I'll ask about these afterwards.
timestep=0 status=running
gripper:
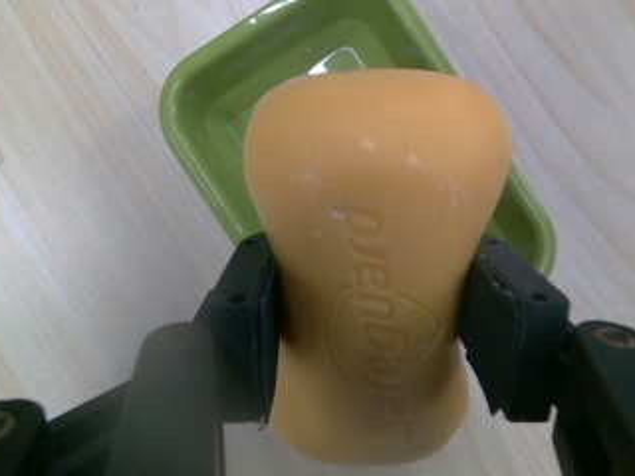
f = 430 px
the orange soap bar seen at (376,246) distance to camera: 6.9 centimetres.
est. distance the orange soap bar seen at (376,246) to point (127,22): 16.9 centimetres.
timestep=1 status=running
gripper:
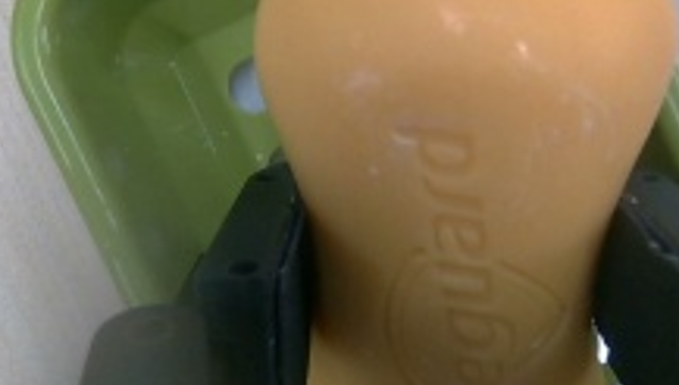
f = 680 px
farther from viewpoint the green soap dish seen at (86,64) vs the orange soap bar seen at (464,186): The green soap dish.
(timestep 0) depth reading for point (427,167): 6.6 centimetres.
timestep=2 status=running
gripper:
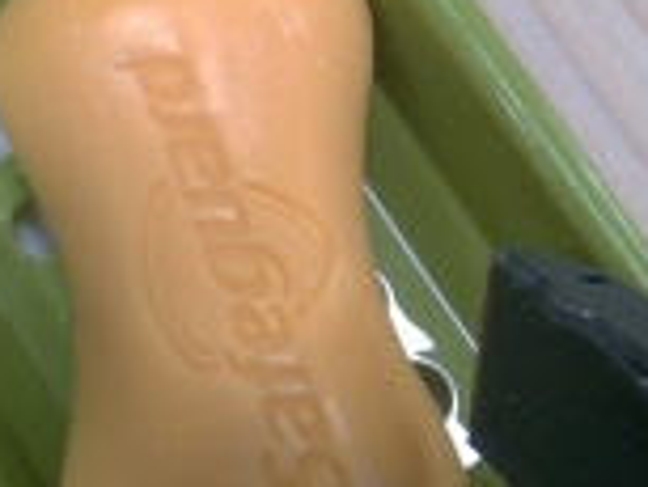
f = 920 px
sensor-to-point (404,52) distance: 13.3 centimetres.
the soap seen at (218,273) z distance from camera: 10.9 centimetres.
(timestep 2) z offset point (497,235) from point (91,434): 2.8 centimetres.
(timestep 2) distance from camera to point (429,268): 14.7 centimetres.
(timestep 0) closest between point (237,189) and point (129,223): Point (237,189).
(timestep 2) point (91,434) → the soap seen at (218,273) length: 2.6 centimetres.
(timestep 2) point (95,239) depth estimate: 11.0 centimetres.
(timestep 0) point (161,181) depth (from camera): 18.0 centimetres.
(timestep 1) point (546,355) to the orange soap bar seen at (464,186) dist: 2.5 centimetres.
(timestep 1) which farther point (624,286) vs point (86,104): Point (86,104).
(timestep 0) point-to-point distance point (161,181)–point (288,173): 12.7 centimetres.
